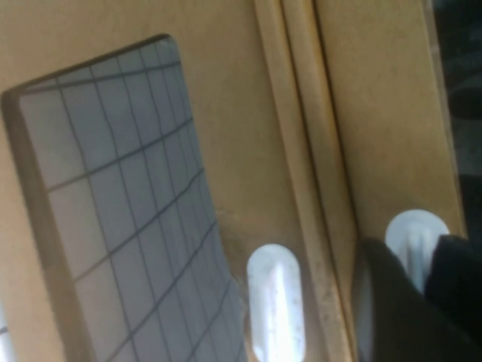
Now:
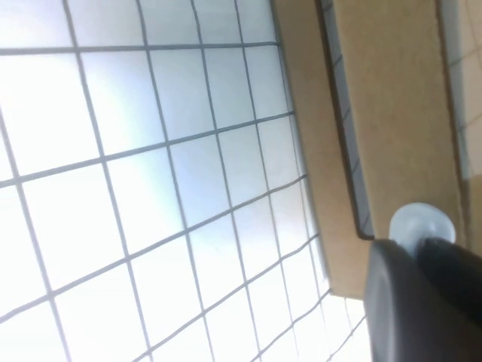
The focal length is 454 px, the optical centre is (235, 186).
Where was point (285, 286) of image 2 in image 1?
out of view
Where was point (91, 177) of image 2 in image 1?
out of view
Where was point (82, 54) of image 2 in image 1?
out of view
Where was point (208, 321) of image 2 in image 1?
out of view
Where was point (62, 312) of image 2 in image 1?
out of view
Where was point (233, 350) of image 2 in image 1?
out of view
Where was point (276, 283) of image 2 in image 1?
out of view
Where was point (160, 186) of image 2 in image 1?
out of view
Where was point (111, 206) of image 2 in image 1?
out of view
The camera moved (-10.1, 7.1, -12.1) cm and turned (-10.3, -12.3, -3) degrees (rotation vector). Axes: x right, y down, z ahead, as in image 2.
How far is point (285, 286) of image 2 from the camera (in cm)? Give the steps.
In image 1: out of view, so can't triangulate
Estimated depth ~ 32.5 cm
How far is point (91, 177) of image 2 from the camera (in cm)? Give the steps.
In image 1: out of view, so can't triangulate
Estimated depth ~ 20.8 cm
